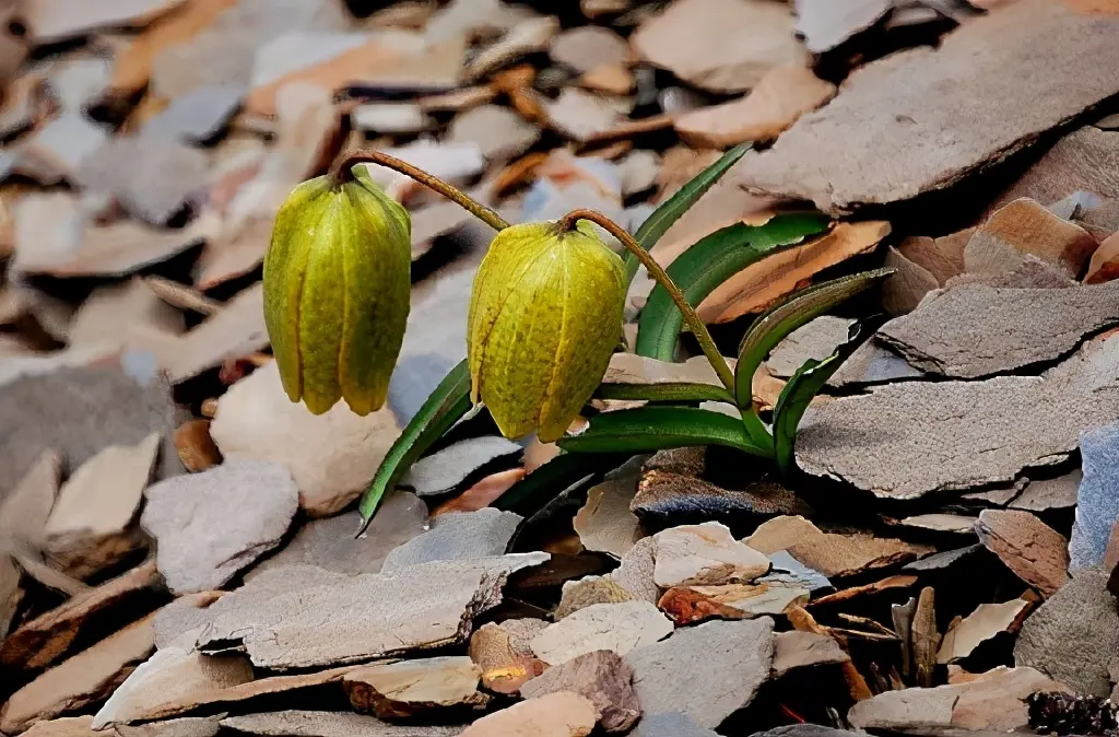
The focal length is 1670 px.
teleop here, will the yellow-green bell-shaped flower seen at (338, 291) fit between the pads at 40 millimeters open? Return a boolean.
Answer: True
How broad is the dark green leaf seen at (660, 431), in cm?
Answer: The real-world width of the dark green leaf seen at (660, 431) is close to 0.6 centimeters.
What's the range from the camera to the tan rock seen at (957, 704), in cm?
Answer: The depth of the tan rock seen at (957, 704) is 20.8 centimeters.
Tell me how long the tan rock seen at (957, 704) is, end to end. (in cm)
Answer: The true length of the tan rock seen at (957, 704), not its pixel size, is 2.8 centimeters.
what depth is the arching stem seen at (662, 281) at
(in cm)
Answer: From the viewpoint of this photo, the arching stem seen at (662, 281) is 23.2 centimeters away.
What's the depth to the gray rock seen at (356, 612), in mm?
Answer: The gray rock seen at (356, 612) has a depth from the camera of 241 millimeters.
